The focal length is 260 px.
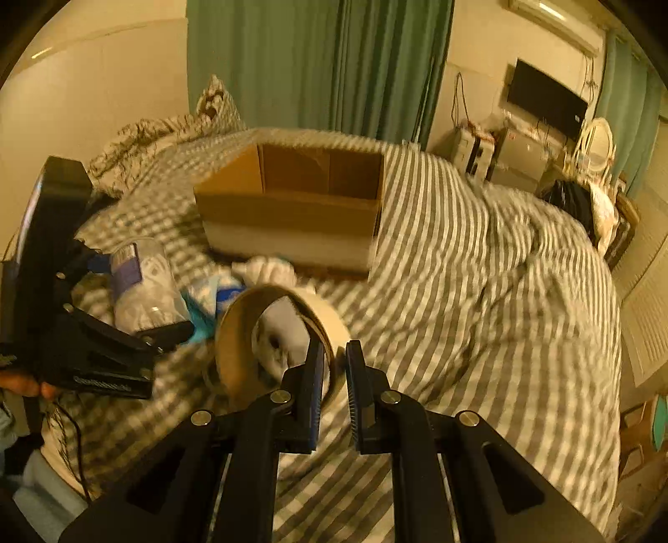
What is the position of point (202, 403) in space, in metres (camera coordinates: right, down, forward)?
(-0.123, 0.115, 0.199)

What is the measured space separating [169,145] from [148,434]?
0.65 meters

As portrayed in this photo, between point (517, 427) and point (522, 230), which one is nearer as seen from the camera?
point (517, 427)

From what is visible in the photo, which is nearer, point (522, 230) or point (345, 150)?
point (345, 150)

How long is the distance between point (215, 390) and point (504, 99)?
246.2cm

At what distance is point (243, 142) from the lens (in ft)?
2.09

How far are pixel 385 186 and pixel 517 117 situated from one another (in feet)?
6.64

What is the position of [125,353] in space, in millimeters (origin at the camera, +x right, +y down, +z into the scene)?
(-118, 41, 106)

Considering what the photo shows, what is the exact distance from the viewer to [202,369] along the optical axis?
22.2 centimetres

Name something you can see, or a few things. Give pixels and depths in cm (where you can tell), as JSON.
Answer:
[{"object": "cardboard ring", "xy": [280, 338]}, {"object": "bed", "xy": [480, 293], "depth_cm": 32.0}]

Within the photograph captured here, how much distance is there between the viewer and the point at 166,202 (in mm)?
322

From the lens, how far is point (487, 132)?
145.4cm

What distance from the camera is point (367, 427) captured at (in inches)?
2.72

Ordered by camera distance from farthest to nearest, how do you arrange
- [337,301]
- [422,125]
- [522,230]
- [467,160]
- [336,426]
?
[422,125] → [467,160] → [522,230] → [337,301] → [336,426]

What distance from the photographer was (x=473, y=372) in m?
0.20

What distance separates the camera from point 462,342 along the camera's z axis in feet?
0.85

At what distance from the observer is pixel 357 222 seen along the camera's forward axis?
0.26 meters

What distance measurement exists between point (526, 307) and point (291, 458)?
0.31 m
